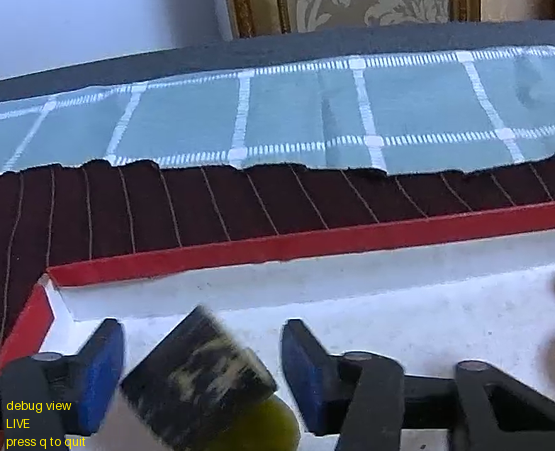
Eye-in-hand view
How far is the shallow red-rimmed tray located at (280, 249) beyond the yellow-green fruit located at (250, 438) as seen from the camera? Approximately 0.062 m
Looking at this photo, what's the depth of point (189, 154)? Approximately 0.349 m
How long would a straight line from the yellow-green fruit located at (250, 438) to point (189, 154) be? Approximately 0.229 m
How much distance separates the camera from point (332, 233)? Approximately 0.218 m
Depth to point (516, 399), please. Approximately 0.085 m
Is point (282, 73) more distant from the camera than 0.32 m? Yes
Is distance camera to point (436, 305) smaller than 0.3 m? Yes
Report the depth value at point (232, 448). Approximately 0.157 m
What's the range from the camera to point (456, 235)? Approximately 0.220 m
